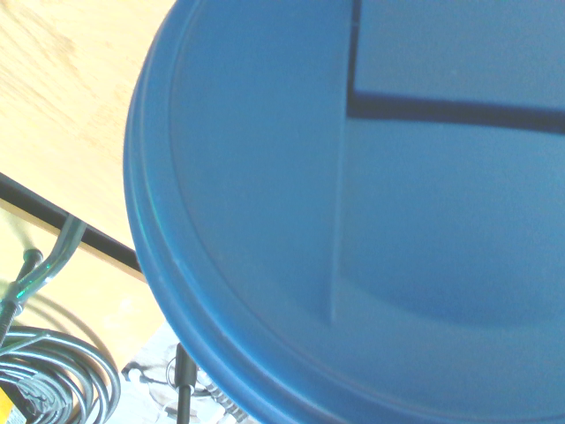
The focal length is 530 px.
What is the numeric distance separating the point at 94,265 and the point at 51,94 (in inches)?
10.15

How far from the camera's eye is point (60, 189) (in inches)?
13.78

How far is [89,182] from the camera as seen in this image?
0.350 meters

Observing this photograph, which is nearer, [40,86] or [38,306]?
[40,86]

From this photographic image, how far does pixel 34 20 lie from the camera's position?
29.9cm

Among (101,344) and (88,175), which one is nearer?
(88,175)

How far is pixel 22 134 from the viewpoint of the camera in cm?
33.0

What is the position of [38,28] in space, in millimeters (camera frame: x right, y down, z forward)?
(-136, -99, 301)

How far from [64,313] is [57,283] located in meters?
0.039

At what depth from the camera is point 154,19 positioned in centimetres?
30.4

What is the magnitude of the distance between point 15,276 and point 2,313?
9.7 centimetres

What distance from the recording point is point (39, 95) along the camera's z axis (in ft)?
1.047

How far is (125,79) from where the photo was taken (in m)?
0.319

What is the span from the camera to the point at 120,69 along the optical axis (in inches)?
12.44

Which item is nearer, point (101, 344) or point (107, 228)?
point (107, 228)

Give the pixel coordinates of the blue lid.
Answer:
(353, 204)

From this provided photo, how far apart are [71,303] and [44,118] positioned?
0.946 feet

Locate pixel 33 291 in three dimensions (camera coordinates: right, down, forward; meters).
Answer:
(-0.214, 0.072, 0.463)
